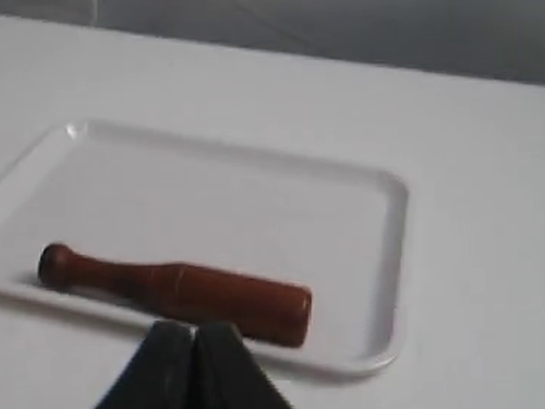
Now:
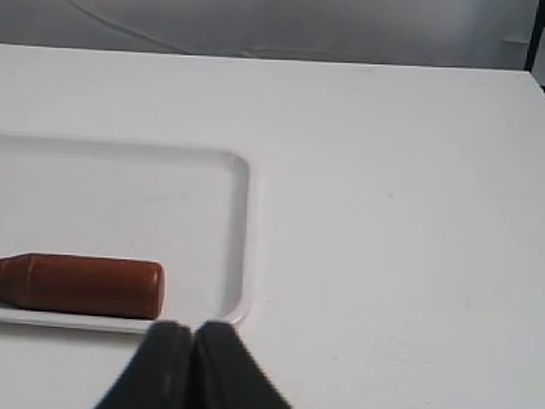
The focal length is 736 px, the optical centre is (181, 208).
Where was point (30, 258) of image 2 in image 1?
[180, 268]
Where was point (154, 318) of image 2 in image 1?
[300, 346]
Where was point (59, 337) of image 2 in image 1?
hidden
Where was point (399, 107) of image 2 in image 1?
out of view
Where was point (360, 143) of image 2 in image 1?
[532, 177]
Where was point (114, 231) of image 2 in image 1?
[262, 246]
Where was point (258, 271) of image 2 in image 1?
[411, 309]
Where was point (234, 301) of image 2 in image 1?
[384, 342]
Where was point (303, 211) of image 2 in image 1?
[464, 248]
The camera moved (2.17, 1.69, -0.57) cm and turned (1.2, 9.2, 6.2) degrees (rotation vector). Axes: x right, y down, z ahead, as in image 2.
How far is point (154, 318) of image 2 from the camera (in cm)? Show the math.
In image 1: (300, 346)
Lens distortion: small
Corrected for the turn = (300, 346) rotated by (-1.2, -9.2, -6.2) degrees = (196, 353)
Parallax in x = 196 − 154 = 42 px
Pixels from centre = 196 − 181 = 15 px
Depth = (focal length × move right − pixels from centre × move ahead) ÷ parallax = (736 × 2.17 − 15 × (-0.57)) ÷ 42 = (1597.12 − (-8.55)) ÷ 42 = 1605.67 ÷ 42 = 38.2 cm
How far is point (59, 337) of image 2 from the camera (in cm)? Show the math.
In image 1: hidden, so can't triangulate
Depth ≈ 38.0 cm
